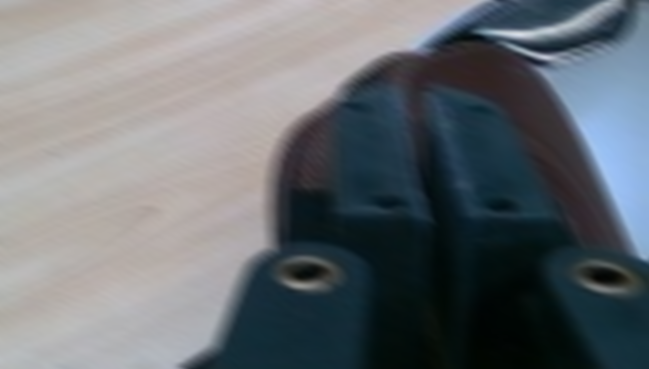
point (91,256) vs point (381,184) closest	Point (381,184)
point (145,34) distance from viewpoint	37.4 cm
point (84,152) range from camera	32.8 cm
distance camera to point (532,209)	7.8 cm
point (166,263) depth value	29.3 cm
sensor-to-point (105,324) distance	27.8 cm
